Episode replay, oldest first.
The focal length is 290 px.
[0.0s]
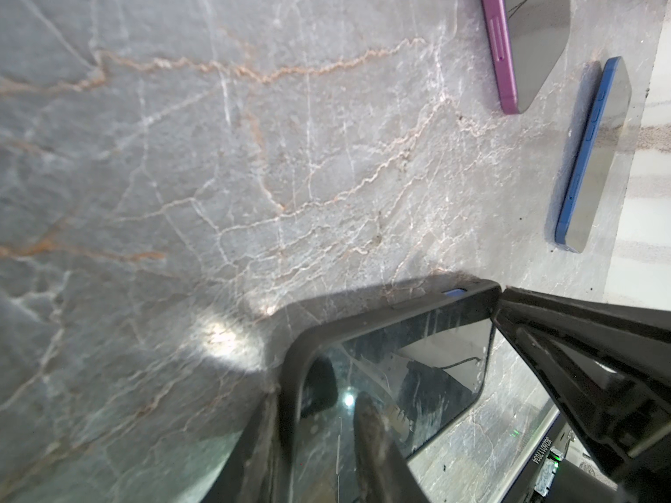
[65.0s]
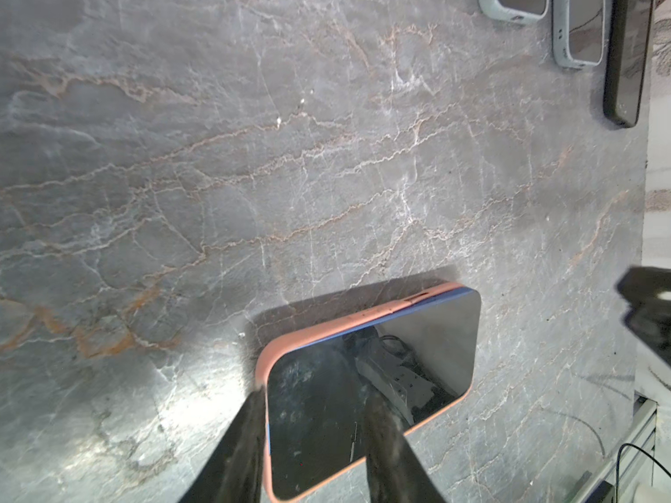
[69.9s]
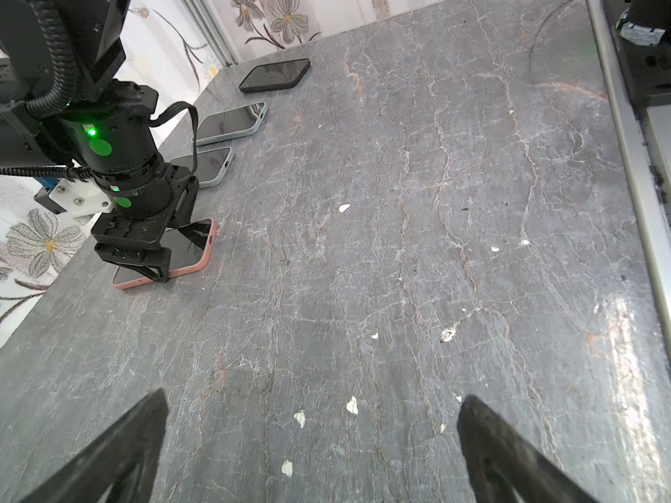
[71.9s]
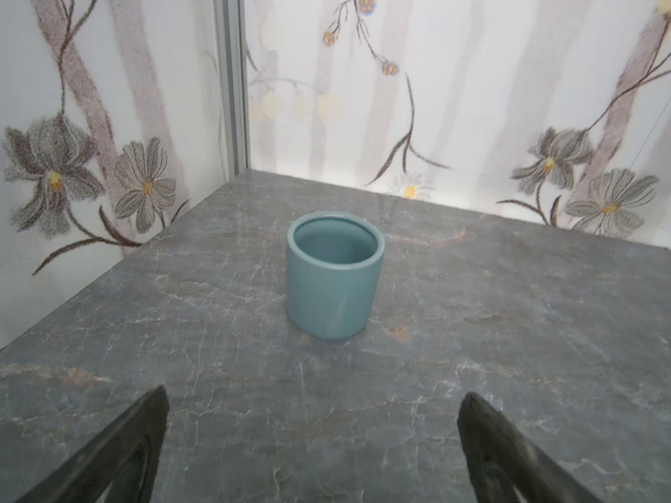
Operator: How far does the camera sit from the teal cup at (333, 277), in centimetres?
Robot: 19.8 centimetres
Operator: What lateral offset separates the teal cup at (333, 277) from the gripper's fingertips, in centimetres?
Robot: right by 1.7 centimetres
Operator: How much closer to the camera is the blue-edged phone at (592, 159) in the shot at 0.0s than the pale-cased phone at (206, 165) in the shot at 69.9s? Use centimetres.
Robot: 23.6 centimetres
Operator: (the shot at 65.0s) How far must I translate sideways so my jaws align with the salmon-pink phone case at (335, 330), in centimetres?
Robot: right by 1.2 centimetres
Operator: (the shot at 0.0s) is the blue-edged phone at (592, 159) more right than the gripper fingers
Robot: yes
